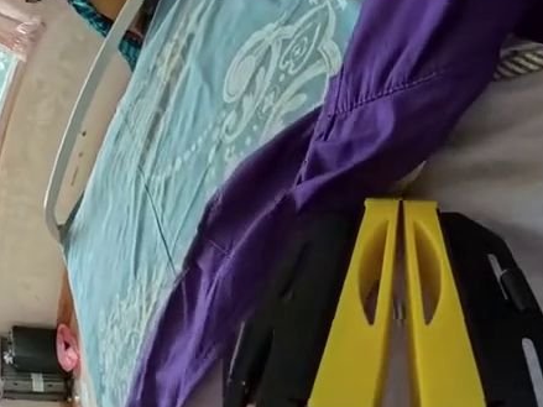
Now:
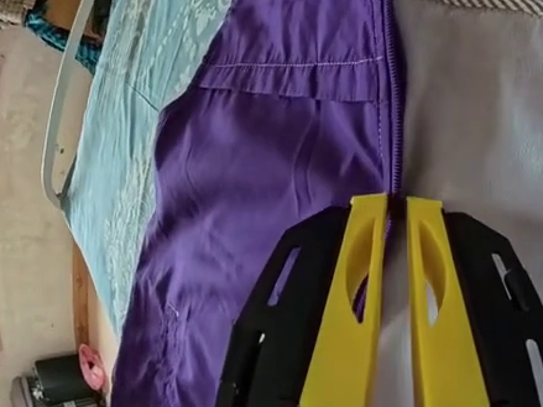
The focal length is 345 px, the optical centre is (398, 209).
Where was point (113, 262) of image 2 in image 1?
[105, 360]
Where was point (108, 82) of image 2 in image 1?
[124, 139]
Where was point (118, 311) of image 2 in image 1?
out of view
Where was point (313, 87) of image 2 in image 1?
out of view
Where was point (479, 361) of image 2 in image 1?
on the gripper
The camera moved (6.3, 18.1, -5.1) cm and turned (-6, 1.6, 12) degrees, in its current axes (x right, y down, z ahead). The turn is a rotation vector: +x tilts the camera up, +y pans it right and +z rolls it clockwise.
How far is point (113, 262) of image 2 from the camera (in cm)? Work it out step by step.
Same point in image 1: (105, 360)
Lens distortion: too large to triangulate
Depth by eye ≈ 43.4 cm
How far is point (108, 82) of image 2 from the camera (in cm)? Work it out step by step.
Same point in image 1: (124, 139)
Lens distortion: too large to triangulate
Depth by eye ≈ 50.2 cm
